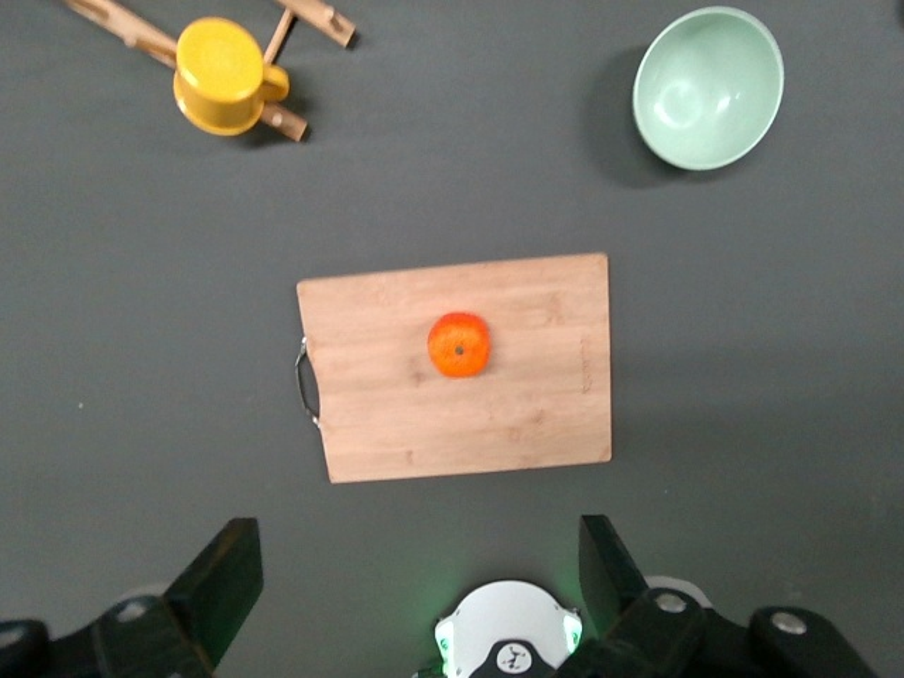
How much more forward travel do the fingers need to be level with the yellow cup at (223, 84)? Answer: I'd say 30.3 centimeters.
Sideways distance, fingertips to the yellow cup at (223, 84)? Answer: About 18.0 centimeters left, I think.
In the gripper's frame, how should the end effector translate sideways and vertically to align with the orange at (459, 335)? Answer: Move 1.3 centimeters right and 3.8 centimeters up.
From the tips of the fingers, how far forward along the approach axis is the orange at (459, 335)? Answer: Looks like 38.0 centimeters.
